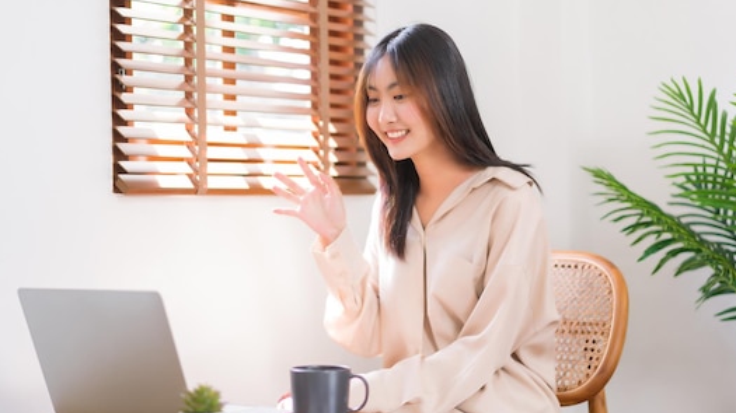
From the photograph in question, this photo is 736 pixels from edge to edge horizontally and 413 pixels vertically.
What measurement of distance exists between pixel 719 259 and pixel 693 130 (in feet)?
2.22

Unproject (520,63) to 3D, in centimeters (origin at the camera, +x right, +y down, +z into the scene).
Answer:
(45, -42, 344)

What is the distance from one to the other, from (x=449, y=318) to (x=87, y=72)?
90 cm

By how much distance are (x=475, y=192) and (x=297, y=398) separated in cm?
83

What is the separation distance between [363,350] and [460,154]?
1.56 feet

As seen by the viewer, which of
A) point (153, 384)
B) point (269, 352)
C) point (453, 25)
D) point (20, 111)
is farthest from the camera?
point (453, 25)

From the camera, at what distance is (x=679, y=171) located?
3.34 m

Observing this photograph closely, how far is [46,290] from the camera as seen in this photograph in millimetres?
1791

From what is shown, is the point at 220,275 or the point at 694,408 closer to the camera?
the point at 220,275

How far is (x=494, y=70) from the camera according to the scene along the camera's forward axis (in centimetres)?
337

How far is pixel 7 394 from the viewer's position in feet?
7.40

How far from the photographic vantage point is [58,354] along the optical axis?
1809mm

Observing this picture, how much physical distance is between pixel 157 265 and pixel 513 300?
0.77m

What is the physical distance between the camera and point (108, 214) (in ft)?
7.94

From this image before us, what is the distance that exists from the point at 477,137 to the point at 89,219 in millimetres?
828

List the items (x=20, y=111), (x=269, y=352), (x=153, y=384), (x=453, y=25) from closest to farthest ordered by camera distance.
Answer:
(x=153, y=384) → (x=20, y=111) → (x=269, y=352) → (x=453, y=25)

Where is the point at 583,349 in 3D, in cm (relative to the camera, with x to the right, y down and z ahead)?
(50, 33, 272)

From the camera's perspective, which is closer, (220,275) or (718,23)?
(220,275)

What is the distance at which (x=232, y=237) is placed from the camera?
2.67 m

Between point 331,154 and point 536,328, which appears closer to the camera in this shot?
point 536,328

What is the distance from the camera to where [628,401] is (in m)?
3.46

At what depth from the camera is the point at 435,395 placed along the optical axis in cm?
226

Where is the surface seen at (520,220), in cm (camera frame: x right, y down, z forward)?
(31, 3, 238)
